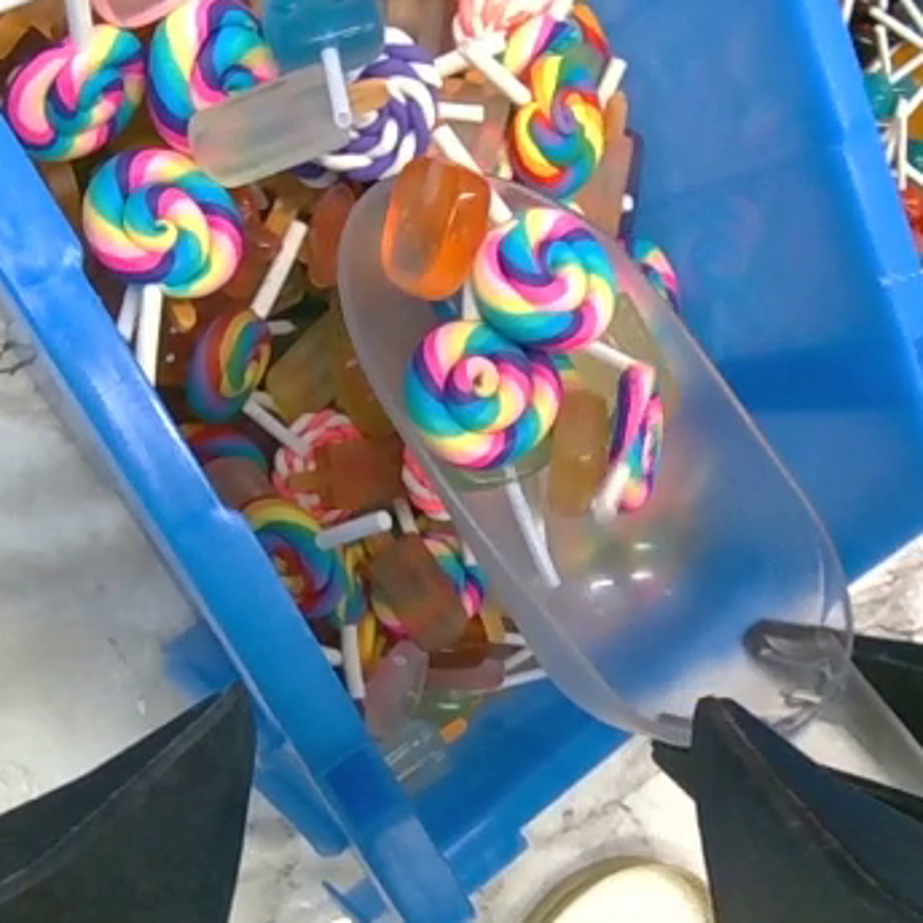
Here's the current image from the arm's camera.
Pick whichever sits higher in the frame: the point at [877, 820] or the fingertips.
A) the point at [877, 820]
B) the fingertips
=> B
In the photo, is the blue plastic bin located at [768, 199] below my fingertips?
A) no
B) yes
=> A
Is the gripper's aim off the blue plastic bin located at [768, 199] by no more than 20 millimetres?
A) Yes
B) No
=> B
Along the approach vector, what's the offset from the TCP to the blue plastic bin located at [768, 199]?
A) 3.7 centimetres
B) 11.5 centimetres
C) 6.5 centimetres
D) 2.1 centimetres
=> B
